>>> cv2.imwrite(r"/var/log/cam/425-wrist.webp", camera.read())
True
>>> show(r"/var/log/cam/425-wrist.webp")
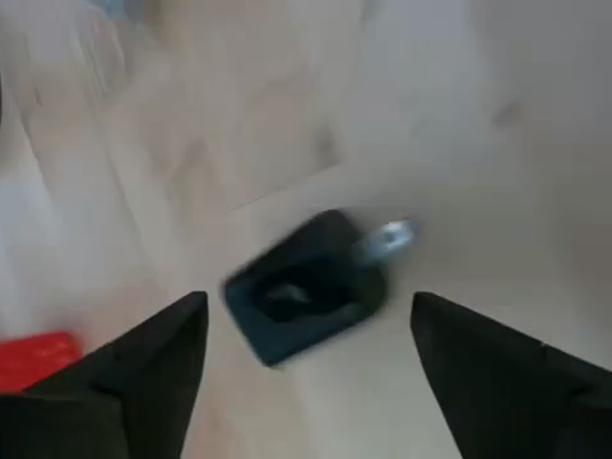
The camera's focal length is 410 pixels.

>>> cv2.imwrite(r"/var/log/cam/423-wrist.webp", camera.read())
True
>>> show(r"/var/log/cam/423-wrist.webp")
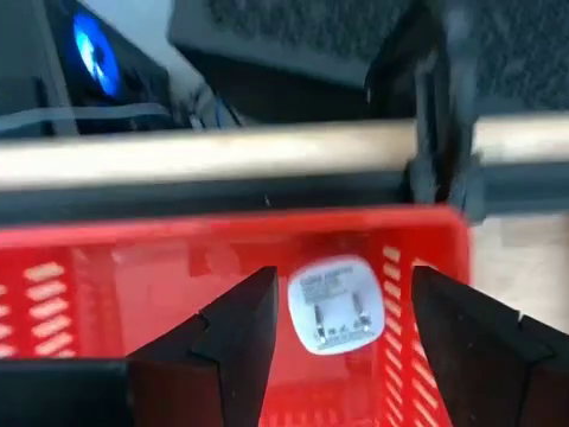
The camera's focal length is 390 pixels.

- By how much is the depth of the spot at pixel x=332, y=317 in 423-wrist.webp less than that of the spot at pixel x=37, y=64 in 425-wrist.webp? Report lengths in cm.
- 6.7 cm.
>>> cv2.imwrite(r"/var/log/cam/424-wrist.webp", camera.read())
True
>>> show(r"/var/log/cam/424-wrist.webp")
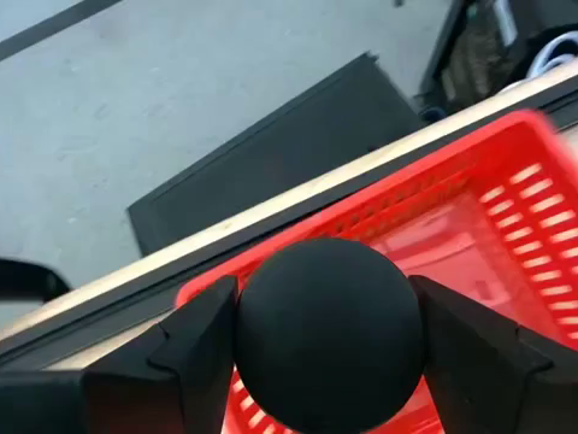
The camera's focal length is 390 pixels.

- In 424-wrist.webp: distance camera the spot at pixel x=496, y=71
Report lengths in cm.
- Approximately 61.5 cm.
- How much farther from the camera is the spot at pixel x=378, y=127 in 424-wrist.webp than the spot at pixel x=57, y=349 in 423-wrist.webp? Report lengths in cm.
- 42.6 cm.
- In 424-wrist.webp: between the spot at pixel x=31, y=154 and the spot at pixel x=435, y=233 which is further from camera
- The spot at pixel x=31, y=154.
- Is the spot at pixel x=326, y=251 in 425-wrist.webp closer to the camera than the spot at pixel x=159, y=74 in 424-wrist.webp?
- Yes.
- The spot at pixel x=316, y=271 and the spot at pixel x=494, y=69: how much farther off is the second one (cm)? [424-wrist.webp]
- Approximately 53.2 cm.
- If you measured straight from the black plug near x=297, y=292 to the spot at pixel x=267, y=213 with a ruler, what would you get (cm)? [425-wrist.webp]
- Approximately 4.2 cm.
